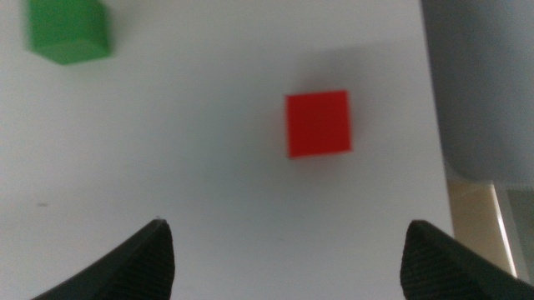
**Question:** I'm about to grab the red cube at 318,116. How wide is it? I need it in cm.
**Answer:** 4.9 cm

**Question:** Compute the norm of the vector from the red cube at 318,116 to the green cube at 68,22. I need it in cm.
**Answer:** 21.2 cm

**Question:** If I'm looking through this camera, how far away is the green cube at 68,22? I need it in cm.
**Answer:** 30.2 cm

